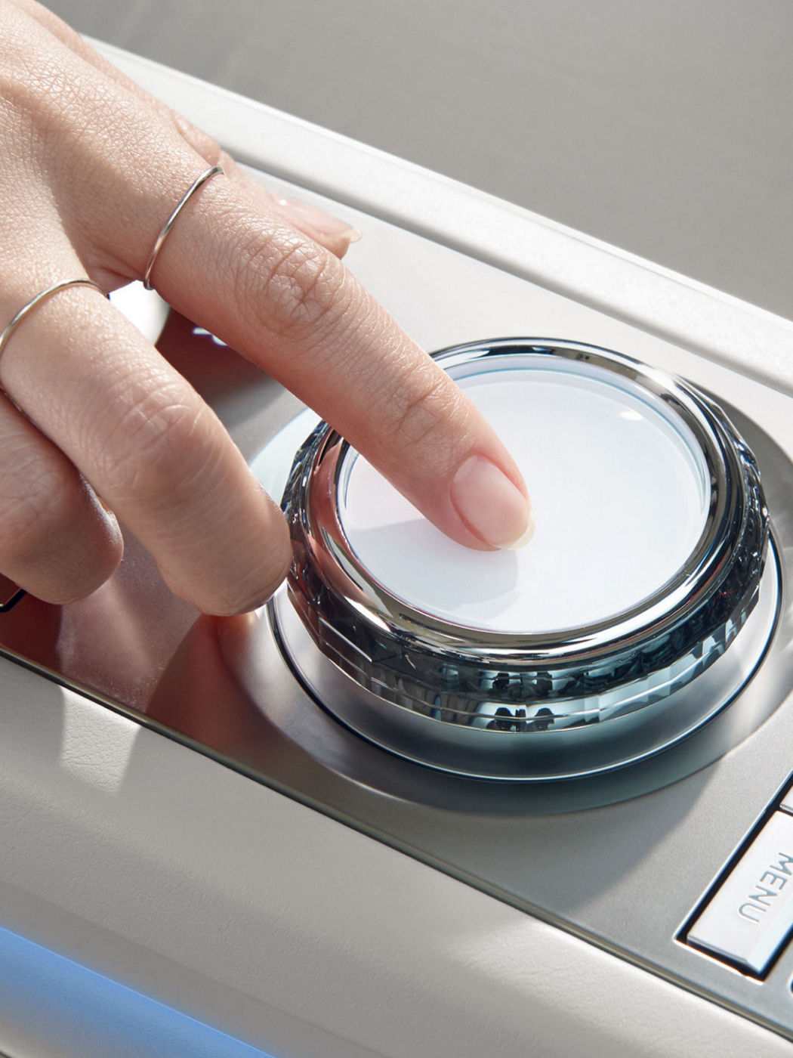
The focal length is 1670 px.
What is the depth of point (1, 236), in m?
0.209
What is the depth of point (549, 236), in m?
0.261
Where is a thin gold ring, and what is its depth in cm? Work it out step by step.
Pixel: (174, 219)
Endpoints: (143, 283), (213, 165)
Span in the image = √((213 − 143)² + (283 − 165)²) = 137 px
True span ≈ 1.8 cm
Depth = focal length × true span ÷ span in the image = 1670 × 1.8 ÷ 137 = 21.9 cm
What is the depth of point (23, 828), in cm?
19.9
